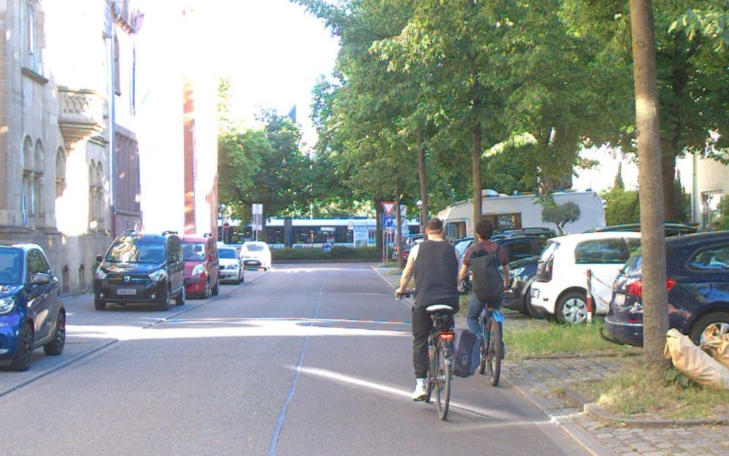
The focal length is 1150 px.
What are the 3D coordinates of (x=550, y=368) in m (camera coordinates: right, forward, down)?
(2.17, 13.42, 1.57)

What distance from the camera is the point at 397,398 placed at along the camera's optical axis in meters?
11.3

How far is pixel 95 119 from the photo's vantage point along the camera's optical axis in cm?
3136

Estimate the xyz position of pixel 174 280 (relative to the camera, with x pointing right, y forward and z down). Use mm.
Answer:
(-4534, 27426, 1186)

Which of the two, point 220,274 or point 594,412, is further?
point 220,274

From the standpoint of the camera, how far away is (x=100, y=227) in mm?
37195

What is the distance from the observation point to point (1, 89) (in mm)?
25802

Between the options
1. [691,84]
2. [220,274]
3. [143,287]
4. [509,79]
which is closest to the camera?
[509,79]

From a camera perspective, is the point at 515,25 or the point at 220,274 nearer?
the point at 515,25

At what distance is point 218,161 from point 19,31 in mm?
46974

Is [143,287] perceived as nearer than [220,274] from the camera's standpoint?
Yes

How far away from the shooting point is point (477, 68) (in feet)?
78.4

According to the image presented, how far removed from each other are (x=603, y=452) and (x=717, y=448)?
2.68 ft

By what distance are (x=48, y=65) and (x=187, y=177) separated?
3231 cm

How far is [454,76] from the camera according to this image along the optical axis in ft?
78.7

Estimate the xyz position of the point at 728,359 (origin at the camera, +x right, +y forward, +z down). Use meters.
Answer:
(3.36, 10.59, 1.15)

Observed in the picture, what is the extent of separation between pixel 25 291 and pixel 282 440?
659 centimetres

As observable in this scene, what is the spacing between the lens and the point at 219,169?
7572cm

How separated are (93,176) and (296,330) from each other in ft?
61.9

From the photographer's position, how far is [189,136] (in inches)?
2428

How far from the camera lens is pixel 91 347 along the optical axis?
1725 centimetres

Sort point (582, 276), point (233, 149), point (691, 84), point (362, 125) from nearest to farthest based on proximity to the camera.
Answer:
point (582, 276)
point (691, 84)
point (362, 125)
point (233, 149)

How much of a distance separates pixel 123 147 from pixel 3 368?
2724 cm
